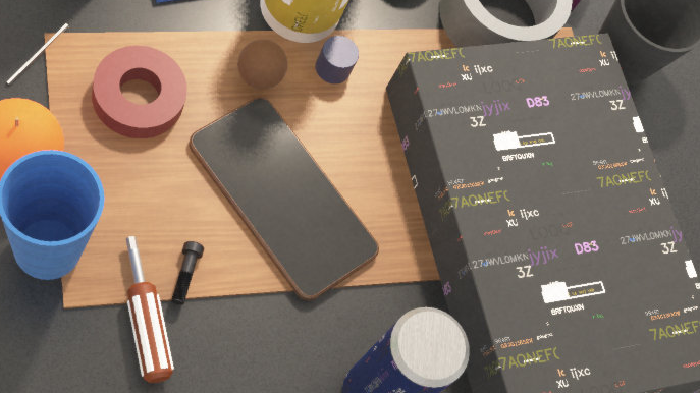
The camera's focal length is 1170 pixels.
Less than 20 in from the camera: is that where the spot at (x=527, y=239) is? True or false?
False.
What is the direct line distance between the cylinder located at (x=336, y=59) and the ball located at (x=262, y=63)? [inches] Reply in plain English.
Roughly 2.6 in in a straight line.
If I'm looking through this camera, how far away is the spot at (x=316, y=61)? [inches] Reply in plain English.
About 37.9 in.
Find out if the spot at (x=409, y=225) is farther than 20 in from the camera
True or false?
True.
Tell me the distance between the camera and the cylinder located at (x=336, y=59). [inches] Reply in plain English.
37.0 in.
depth from camera for the bolt located at (x=186, y=270)
[inches] Reply in plain English.
I'd estimate 33.6 in.
